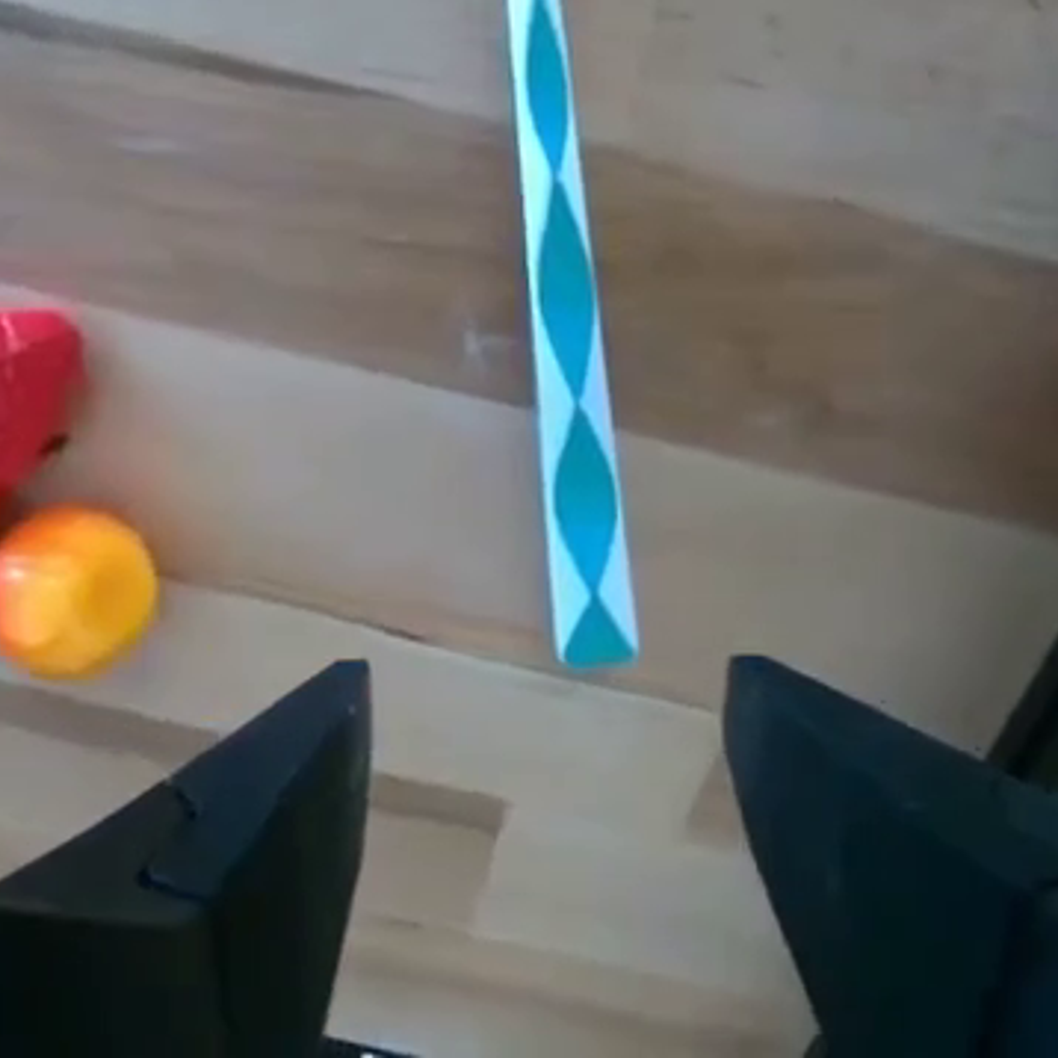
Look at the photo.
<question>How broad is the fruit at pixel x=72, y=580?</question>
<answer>Roughly 1.1 inches.</answer>
